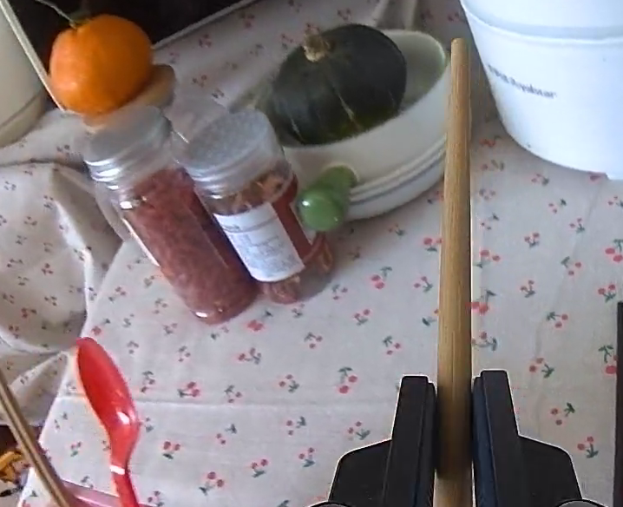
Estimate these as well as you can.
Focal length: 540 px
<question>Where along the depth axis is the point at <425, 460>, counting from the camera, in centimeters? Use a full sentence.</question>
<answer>The point at <425, 460> sits 9.3 cm from the camera.</answer>
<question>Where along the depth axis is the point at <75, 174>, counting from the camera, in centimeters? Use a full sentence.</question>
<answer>The point at <75, 174> sits 63.0 cm from the camera.</answer>
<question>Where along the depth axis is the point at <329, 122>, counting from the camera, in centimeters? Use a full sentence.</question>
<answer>The point at <329, 122> sits 43.4 cm from the camera.</answer>
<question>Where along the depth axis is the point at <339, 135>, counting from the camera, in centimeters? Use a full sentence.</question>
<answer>The point at <339, 135> sits 43.8 cm from the camera.</answer>
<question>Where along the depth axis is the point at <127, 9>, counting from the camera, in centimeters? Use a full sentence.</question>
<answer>The point at <127, 9> sits 54.0 cm from the camera.</answer>
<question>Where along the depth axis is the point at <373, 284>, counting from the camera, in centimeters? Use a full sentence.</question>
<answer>The point at <373, 284> sits 42.2 cm from the camera.</answer>
